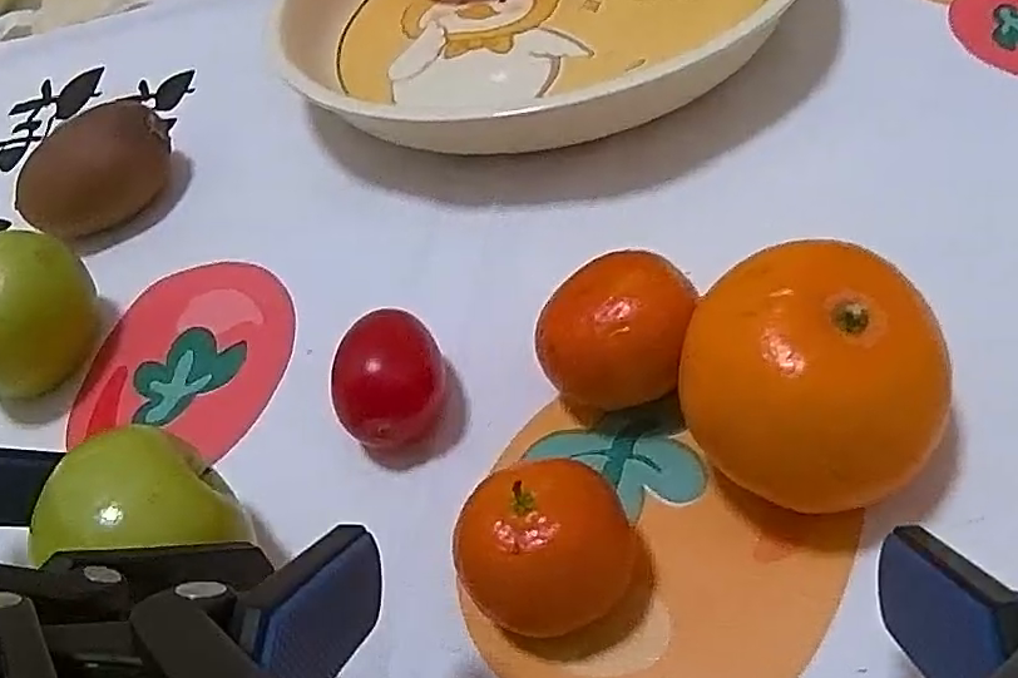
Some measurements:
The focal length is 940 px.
the small mandarin grip opening (cm) = 4
